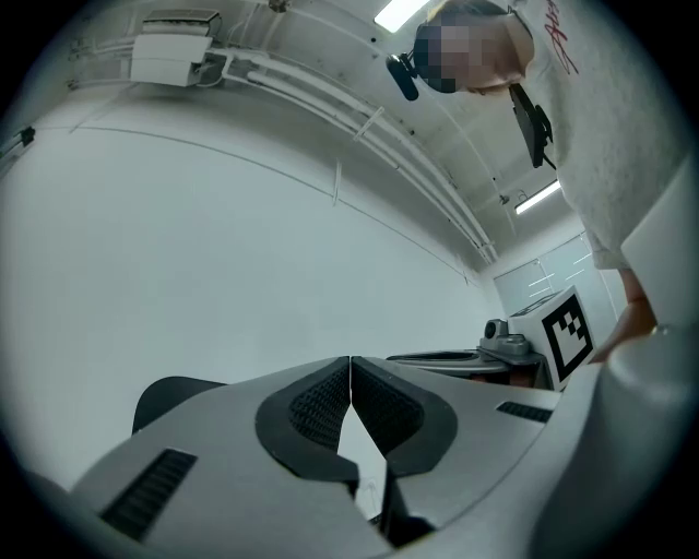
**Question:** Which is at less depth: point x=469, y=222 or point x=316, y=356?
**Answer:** Point x=316, y=356.

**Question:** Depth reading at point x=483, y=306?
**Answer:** 8.3ft.

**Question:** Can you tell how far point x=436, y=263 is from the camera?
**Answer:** 5.8ft.

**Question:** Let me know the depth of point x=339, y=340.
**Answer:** 2.5ft.

